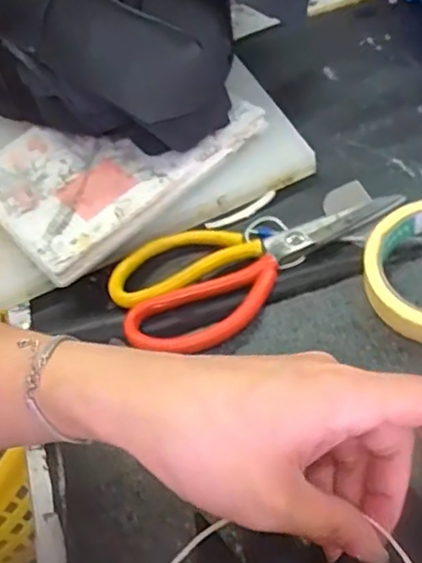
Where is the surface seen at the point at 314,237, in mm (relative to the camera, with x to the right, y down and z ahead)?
(71, -30, 413)

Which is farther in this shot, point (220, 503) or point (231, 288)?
point (231, 288)

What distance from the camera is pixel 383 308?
34.3cm

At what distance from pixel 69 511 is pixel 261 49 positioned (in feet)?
1.44

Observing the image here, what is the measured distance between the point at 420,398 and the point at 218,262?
0.700 ft

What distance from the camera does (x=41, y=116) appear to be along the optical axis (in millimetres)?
497

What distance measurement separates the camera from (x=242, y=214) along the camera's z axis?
1.487 feet

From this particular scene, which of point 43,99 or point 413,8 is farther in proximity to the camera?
point 413,8

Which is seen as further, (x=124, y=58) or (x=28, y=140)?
(x=28, y=140)

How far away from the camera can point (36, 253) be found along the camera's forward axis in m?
0.42

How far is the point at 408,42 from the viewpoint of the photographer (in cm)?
53.5

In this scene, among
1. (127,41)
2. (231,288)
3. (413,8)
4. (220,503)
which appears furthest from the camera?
(413,8)

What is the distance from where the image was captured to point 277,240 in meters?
0.41

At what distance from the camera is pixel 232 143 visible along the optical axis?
459 millimetres

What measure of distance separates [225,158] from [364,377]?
0.27 meters

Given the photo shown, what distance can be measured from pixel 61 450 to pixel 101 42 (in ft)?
0.95

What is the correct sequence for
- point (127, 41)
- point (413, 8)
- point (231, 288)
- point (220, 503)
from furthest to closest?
point (413, 8) → point (127, 41) → point (231, 288) → point (220, 503)

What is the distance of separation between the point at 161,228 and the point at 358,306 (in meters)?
0.16

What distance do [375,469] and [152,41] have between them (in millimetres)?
347

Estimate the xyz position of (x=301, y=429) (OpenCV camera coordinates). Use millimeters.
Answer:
(32, 51, 209)

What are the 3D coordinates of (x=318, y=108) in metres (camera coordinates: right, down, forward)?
(0.092, -0.147, 0.511)

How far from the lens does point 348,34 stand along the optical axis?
55.9 cm

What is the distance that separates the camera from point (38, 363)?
0.783 feet
